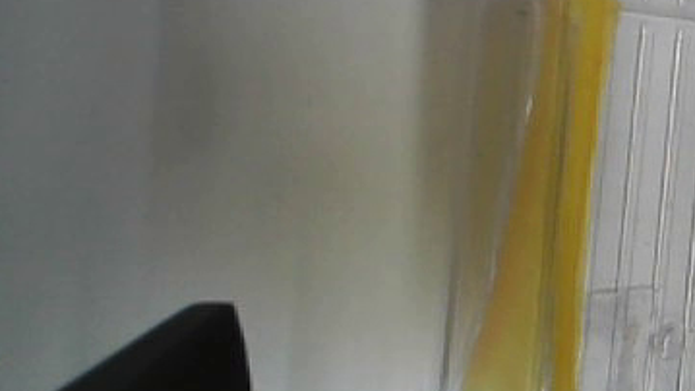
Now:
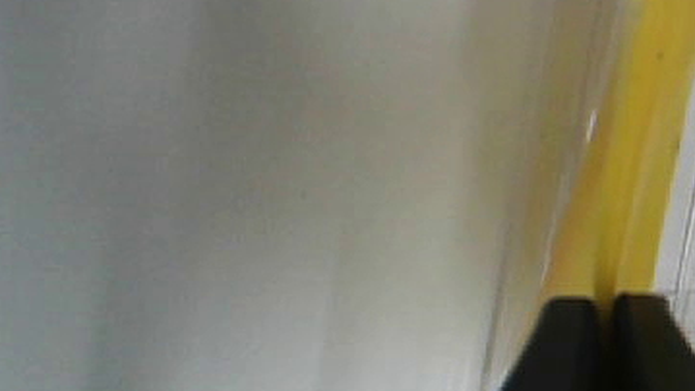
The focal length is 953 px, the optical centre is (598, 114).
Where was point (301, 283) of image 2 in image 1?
[264, 310]
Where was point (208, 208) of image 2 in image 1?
[171, 246]
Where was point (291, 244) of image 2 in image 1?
[252, 275]
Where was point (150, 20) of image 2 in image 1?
[104, 76]
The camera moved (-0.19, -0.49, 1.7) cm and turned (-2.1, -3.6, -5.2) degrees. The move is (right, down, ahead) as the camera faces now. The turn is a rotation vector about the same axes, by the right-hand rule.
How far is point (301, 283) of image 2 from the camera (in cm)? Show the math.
Match in image 1: (264, 310)
Lens distortion: small
Without the rotation = (264, 310) rotated by (2.1, 3.6, 5.2) degrees = (317, 243)
Disparity in y = 243 - 283 = -40 px
Pixels from centre = 243 - 114 = 129 px
Depth = (focal length * move down - pixels from centre * move ahead) / disparity = (953 * (-0.49) - 129 * 1.7) / (-40) = (-466.97 - 219.3) / (-40) = -686.27 / (-40) = 17.2 cm
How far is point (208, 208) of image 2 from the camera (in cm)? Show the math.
Match in image 1: (171, 246)
Lens distortion: small
Without the rotation = (171, 246) rotated by (2.1, 3.6, 5.2) degrees = (234, 172)
Disparity in y = 172 - 208 = -36 px
Pixels from centre = 172 - 114 = 58 px
Depth = (focal length * move down - pixels from centre * move ahead) / disparity = (953 * (-0.49) - 58 * 1.7) / (-36) = (-466.97 - 98.6) / (-36) = -565.57 / (-36) = 15.7 cm
